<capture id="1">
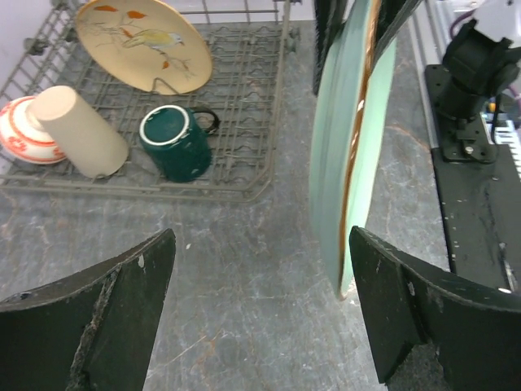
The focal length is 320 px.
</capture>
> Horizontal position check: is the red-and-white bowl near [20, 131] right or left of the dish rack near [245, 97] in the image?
left
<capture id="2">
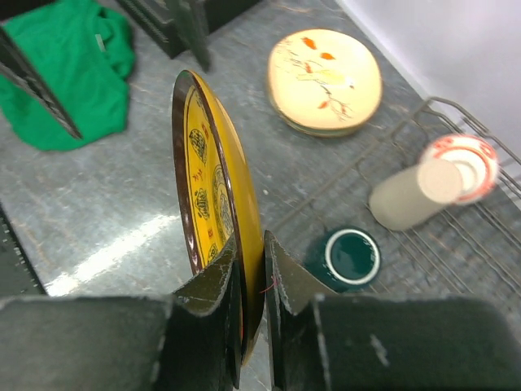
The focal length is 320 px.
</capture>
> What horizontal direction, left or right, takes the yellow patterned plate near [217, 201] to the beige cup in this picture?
right
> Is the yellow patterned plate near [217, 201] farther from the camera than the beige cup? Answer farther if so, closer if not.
closer
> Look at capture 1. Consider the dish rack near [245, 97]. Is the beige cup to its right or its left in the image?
left
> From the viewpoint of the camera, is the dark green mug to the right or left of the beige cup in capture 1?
right
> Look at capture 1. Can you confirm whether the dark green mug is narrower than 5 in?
yep
